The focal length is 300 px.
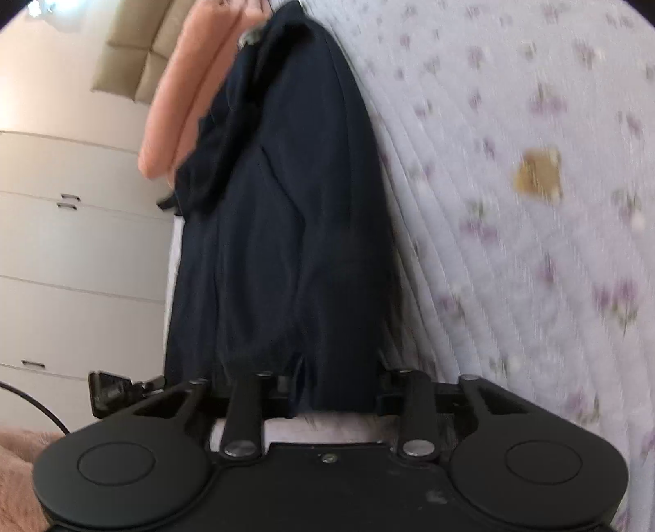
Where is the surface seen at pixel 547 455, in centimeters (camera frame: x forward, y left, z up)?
(4.4, -4.5, -3.6)

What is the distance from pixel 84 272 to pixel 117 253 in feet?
0.668

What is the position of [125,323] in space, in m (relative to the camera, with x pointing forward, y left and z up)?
(1.128, 0.937, -0.178)

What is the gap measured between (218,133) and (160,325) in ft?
3.813

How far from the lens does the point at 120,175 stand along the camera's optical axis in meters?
1.290

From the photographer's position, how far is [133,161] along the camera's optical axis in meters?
1.359

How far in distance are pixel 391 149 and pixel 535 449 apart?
170 mm

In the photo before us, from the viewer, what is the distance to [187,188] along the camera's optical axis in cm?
42.3

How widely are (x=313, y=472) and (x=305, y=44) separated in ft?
1.243

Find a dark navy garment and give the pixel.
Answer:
(287, 229)

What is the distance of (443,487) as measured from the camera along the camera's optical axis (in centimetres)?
4.3

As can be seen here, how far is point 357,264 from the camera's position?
149mm

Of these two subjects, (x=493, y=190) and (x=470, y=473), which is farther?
(x=493, y=190)

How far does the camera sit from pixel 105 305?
3.525 feet

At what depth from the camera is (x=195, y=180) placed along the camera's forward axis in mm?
398

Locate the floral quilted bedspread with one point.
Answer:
[532, 246]

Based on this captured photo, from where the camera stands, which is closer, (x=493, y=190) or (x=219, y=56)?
(x=493, y=190)

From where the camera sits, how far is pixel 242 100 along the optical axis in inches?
12.71

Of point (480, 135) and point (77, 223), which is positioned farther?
point (77, 223)
